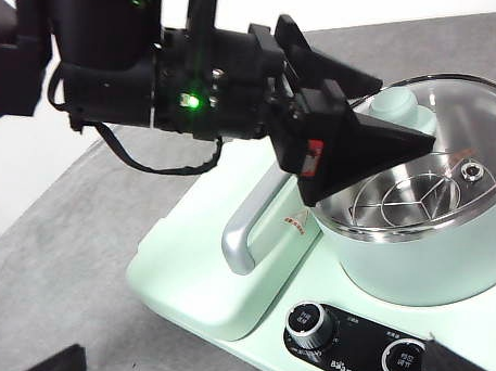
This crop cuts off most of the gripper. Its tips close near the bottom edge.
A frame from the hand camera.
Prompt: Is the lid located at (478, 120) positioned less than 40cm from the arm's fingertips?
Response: Yes.

